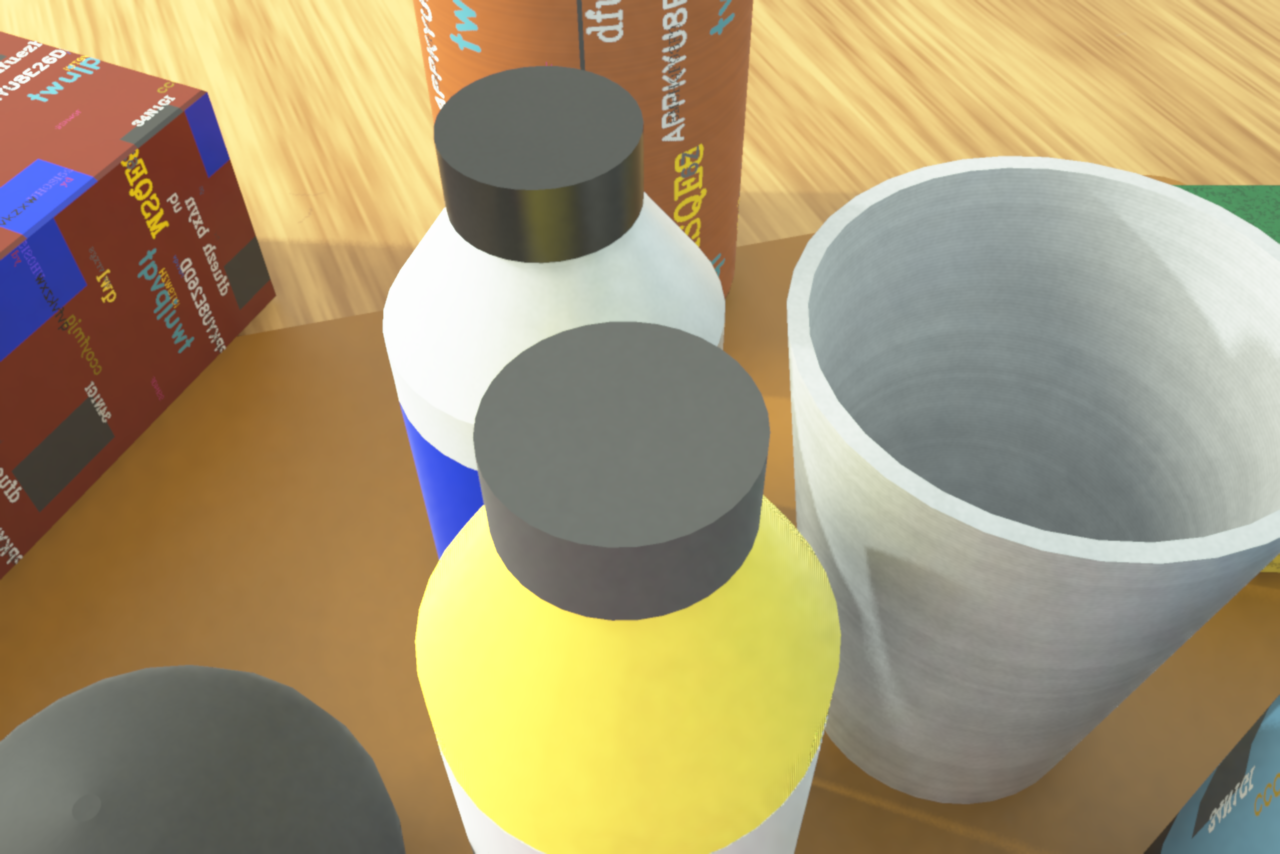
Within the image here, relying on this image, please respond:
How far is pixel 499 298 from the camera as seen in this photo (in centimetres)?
16.9

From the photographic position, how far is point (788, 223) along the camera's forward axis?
1.084ft

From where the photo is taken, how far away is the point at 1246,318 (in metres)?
0.178

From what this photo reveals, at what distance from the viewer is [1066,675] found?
16.5 centimetres

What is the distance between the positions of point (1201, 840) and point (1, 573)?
0.237 metres

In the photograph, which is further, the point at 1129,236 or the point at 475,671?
the point at 1129,236

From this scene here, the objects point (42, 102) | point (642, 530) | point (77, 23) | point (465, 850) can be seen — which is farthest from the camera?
point (77, 23)

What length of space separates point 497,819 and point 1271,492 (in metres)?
0.118

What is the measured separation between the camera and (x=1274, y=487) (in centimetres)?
16.7

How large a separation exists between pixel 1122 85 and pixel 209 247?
0.932 feet

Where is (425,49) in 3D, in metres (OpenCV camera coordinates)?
(-0.046, -0.081, 0.248)

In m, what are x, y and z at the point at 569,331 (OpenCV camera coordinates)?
(-0.008, -0.010, 0.126)

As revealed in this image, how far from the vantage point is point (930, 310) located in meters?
0.203

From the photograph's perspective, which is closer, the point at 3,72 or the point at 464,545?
the point at 464,545

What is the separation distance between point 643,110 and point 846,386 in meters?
0.076

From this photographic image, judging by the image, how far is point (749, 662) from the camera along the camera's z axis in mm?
127

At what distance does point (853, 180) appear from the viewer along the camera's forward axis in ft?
1.126
